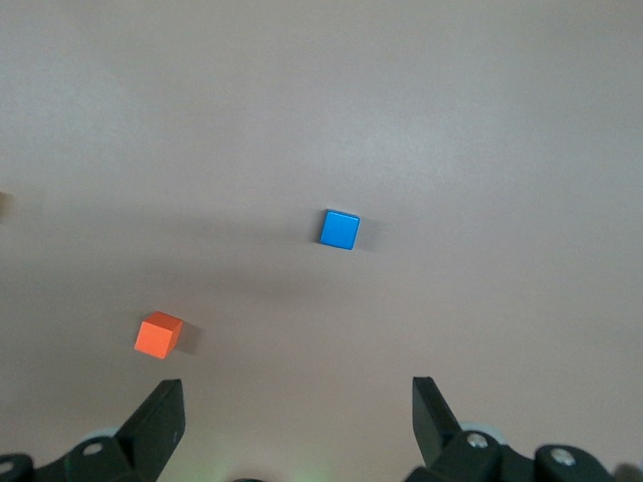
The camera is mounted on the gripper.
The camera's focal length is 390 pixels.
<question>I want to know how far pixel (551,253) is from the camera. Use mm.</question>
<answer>Depth: 625 millimetres.</answer>
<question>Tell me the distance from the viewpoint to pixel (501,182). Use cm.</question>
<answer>Depth: 60.8 centimetres.</answer>
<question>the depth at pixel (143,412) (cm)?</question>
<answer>The depth is 12.6 centimetres.</answer>
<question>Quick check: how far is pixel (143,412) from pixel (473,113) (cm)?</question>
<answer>Just about 60.3 centimetres.</answer>
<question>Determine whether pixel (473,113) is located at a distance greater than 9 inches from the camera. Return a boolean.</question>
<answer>True</answer>
